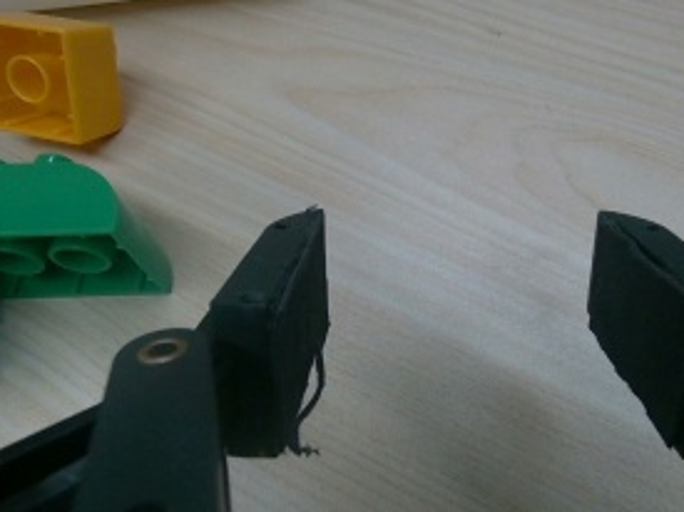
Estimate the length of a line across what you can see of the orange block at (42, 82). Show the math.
True size ≈ 3.4 cm
Opposite edges: (42, 16), (42, 137)
Apparent size = 137 - 16 = 121 px
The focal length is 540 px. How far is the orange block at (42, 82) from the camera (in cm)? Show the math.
Distance from the camera = focal length * true size / apparent size = 540 * 3.4 / 121 = 15.2 cm
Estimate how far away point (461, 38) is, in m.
0.19
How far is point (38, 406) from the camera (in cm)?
12.3
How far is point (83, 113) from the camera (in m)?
0.15
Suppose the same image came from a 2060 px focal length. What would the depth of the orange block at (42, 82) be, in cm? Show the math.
Distance from the camera = focal length * true size / apparent size = 2060 * 3.4 / 121 = 57.9 cm
